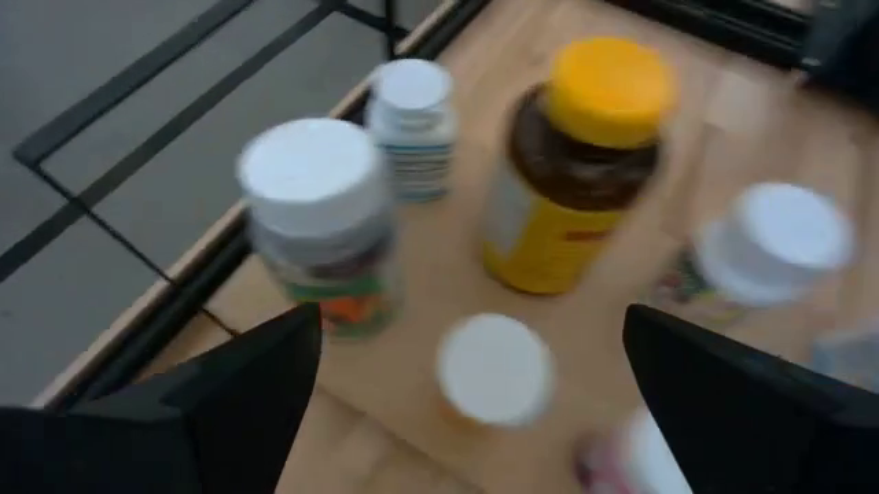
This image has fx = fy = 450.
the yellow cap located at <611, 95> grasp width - 44 mm
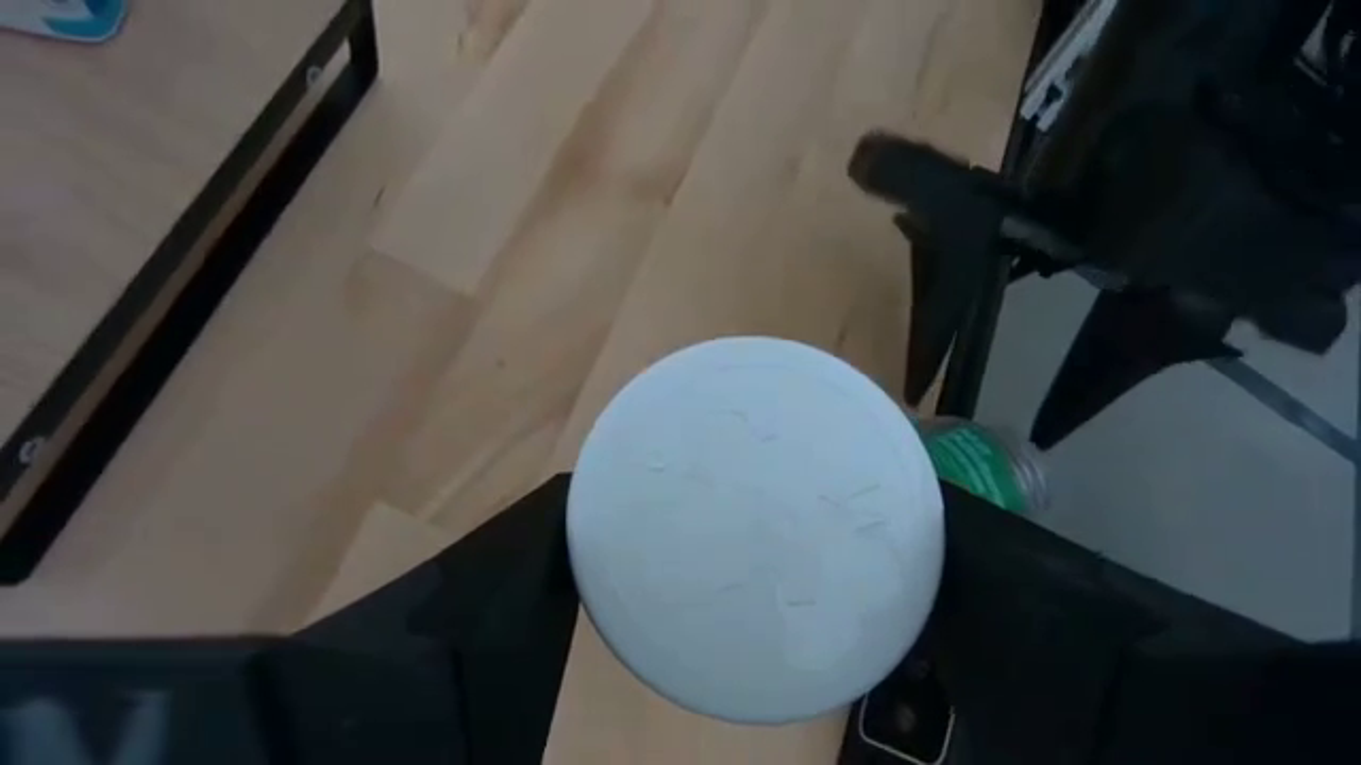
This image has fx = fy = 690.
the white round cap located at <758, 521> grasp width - 48 mm
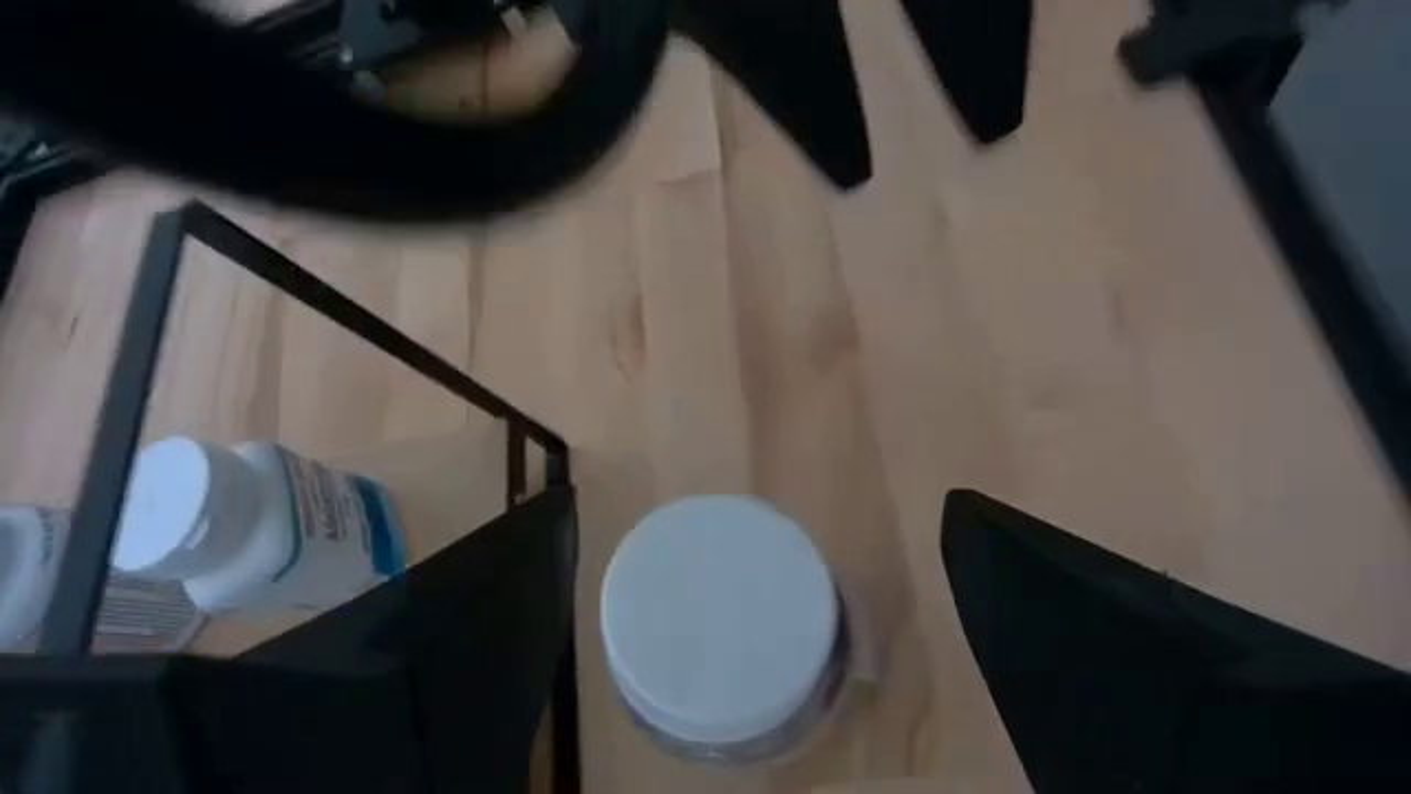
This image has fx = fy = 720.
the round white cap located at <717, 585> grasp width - 50 mm
